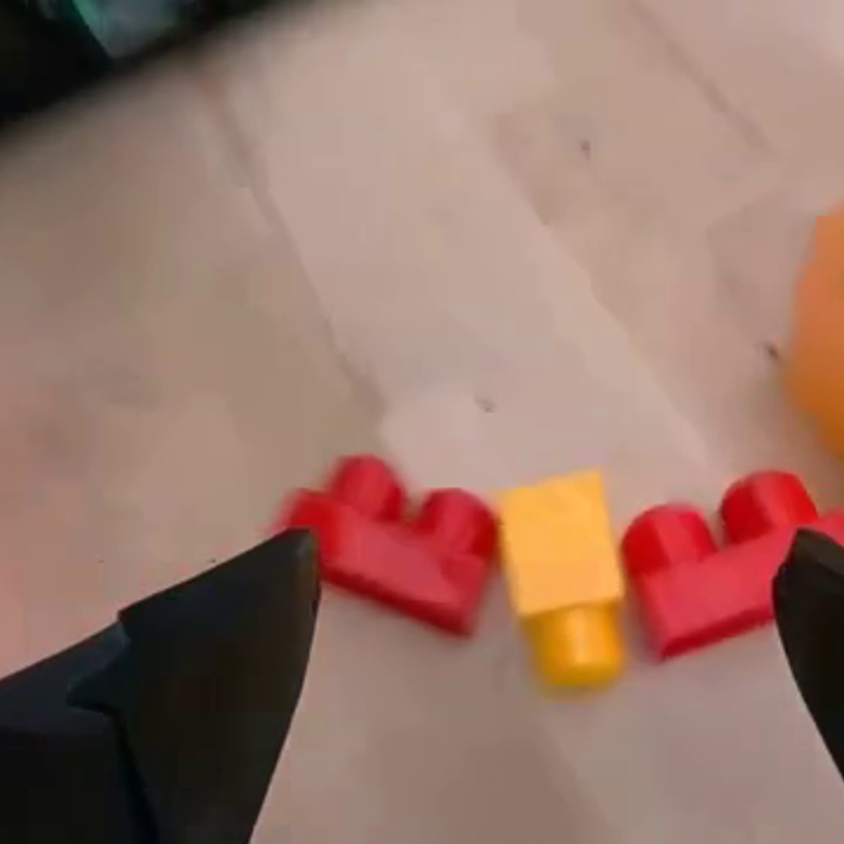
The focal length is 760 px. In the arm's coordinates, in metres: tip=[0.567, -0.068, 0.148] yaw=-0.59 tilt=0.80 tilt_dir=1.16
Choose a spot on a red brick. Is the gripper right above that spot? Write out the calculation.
Red brick: at (392, 540)
Spot straight below the gripper: (593, 667)
Gap right in the picture ≈ -0.064 m
Gap up in the picture ≈ 0.041 m
Picture right, in the arm's axes = (cos(yaw), sin(yaw)) = (cos(-0.59), sin(-0.59)) = (0.831, -0.556)
Picture up, in the arm's axes = (-sin(yaw), cos(yaw)) = (0.556, 0.831)
Move = gap right * picture right + gap up * picture up = -0.064 * (0.831, -0.556) + 0.041 * (0.556, 0.831) = (-0.030, 0.070) m
New position = tip + move = (0.567, -0.068) + (-0.030, 0.070) = (0.537, 0.002) m
Length of the move = sqrt((-0.030)^2 + 0.070^2) = 0.076 m
Lined up (within 0.02 m)? 0.076 >= 0.02, so no
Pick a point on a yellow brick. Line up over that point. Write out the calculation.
Yellow brick: at (559, 570)
Spot straight below the gripper: (593, 667)
Gap right in the picture ≈ -0.009 m
Gap up in the picture ≈ 0.028 m
Picture right, in the arm's axes = (cos(yaw), sin(yaw)) = (cos(-0.59), sin(-0.59)) = (0.831, -0.556)
Picture up, in the arm's axes = (-sin(yaw), cos(yaw)) = (0.556, 0.831)
Move = gap right * picture right + gap up * picture up = -0.009 * (0.831, -0.556) + 0.028 * (0.556, 0.831) = (0.008, 0.028) m
New position = tip + move = (0.567, -0.068) + (0.008, 0.028) = (0.575, -0.040) m
Length of the move = sqrt(0.008^2 + 0.028^2) = 0.029 m
Lined up before the move (within 0.02 m)? 0.029 >= 0.02, so no
